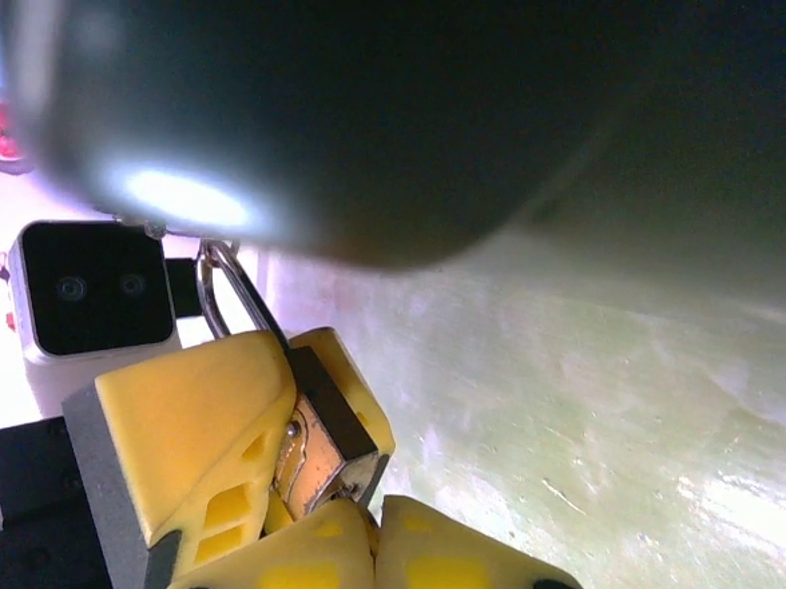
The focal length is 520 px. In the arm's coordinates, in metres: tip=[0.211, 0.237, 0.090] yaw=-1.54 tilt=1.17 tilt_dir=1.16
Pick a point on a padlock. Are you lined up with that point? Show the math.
Padlock: pixel (320, 448)
Going straight down, the gripper lands at: (665, 460)
Error right in the image ≈ -0.002 m
Error up in the image ≈ 0.015 m
Image right, in the arm's axes = (cos(yaw), sin(yaw)) = (cos(-1.54), sin(-1.54)) = (0.031, -1.000)
Image up, in the arm's axes = (-sin(yaw), cos(yaw)) = (1.000, 0.031)
Move = error right × image right + error up × image up = -0.002 × (0.031, -1.000) + 0.015 × (1.000, 0.031) = (0.015, 0.002) m
Target = tip + move = (0.211, 0.237) + (0.015, 0.002) = (0.226, 0.239) m
Length of the move = √(0.015² + 0.002²) = 0.015 m
Lined up (within 0.02 m)? 0.015 < 0.02, so yes
